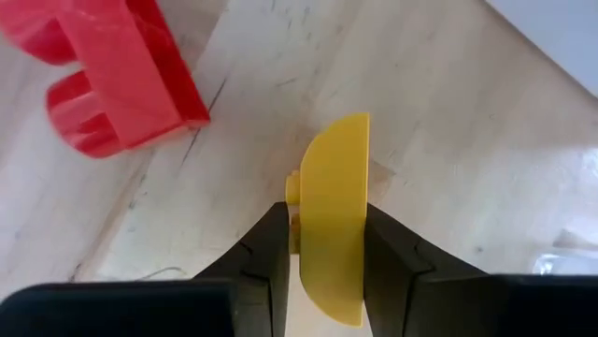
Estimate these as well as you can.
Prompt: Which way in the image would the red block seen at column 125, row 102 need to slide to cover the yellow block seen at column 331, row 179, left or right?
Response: right

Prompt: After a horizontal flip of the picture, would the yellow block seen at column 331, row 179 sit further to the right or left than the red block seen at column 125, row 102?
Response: left

